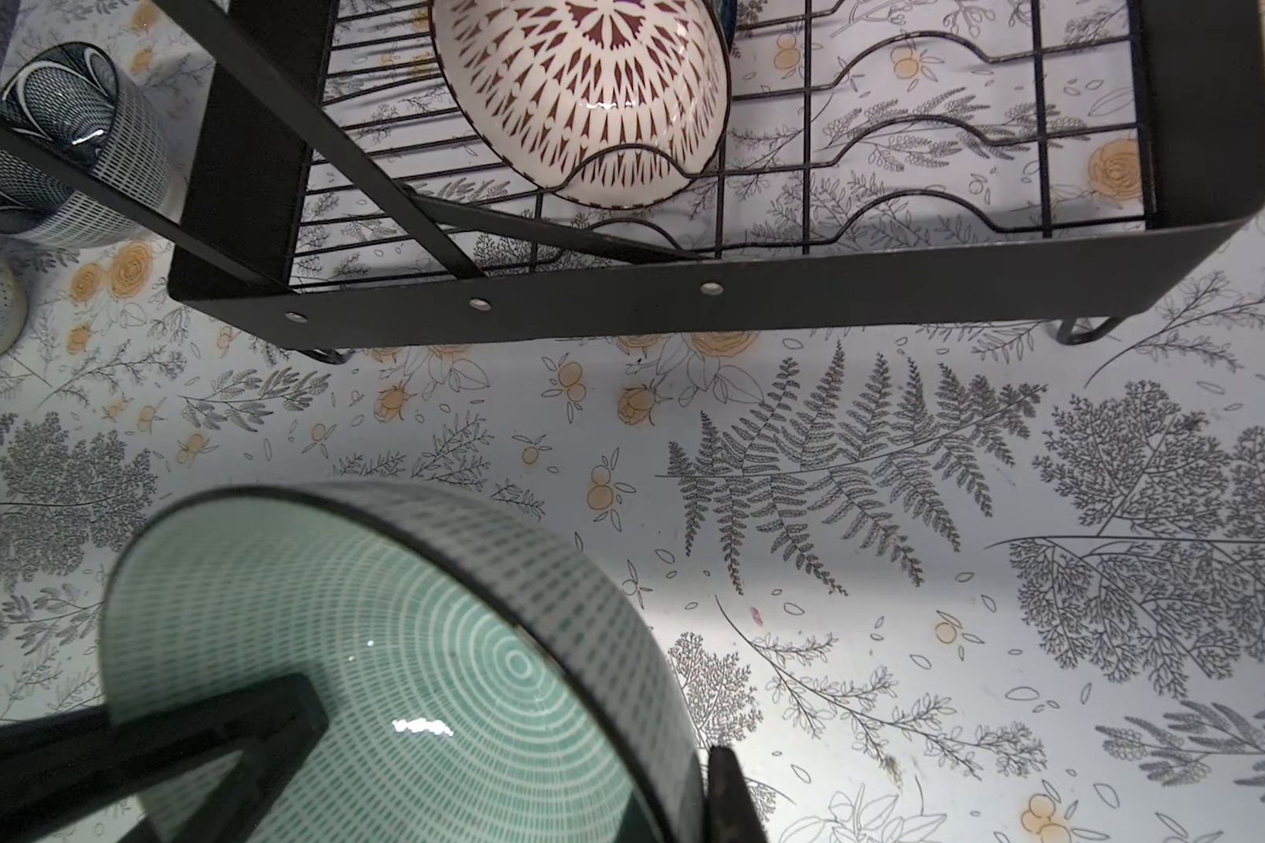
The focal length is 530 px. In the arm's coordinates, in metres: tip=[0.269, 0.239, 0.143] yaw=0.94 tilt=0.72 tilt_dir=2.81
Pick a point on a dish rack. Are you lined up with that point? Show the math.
Dish rack: pixel (821, 287)
Going straight down, the gripper lands at: (763, 679)
Gap right in the picture ≈ 0.030 m
Gap up in the picture ≈ 0.128 m
Picture right, in the arm's axes = (cos(yaw), sin(yaw)) = (cos(0.94), sin(0.94)) = (0.590, 0.808)
Picture up, in the arm's axes = (-sin(yaw), cos(yaw)) = (-0.808, 0.590)
Move = gap right · picture right + gap up · picture up = 0.030 · (0.590, 0.808) + 0.128 · (-0.808, 0.590) = (-0.086, 0.100) m
New position = tip + move = (0.269, 0.239) + (-0.086, 0.100) = (0.183, 0.339) m
Distance to move = √((-0.086)² + 0.100²) = 0.132 m
Lined up (within 0.02 m)? 0.132 ≥ 0.02, so no
